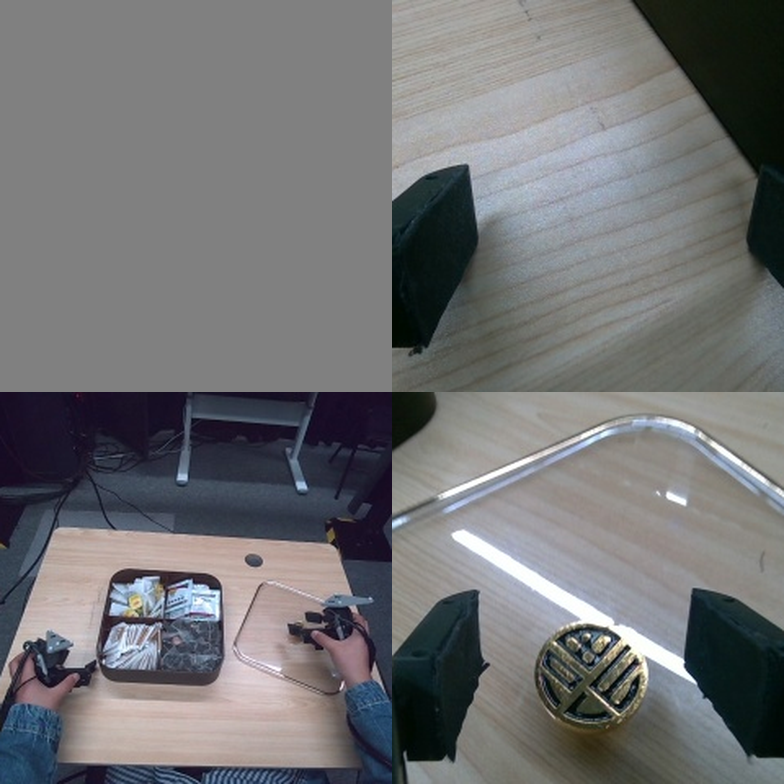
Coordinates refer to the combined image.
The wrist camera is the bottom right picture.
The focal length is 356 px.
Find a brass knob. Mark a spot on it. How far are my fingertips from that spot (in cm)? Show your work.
Where the fingertips would meet: pixel (580, 615), depth ≈ 11.2 cm
Brass knob: pixel (592, 687), depth ≈ 10.0 cm
Forward = object depth - fingertip depth = 10.0 - 11.2 = -1.2 cm
Right of the fingertips ≈ 0.2 cm
Down from the fingertips ≈ 1.9 cm
Distance = √(forward² + right² + down²) = √((-1.2)² + 0.2² + 1.9²) = 2.3 cm
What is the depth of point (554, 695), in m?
0.100
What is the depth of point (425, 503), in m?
0.191
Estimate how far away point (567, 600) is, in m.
0.152
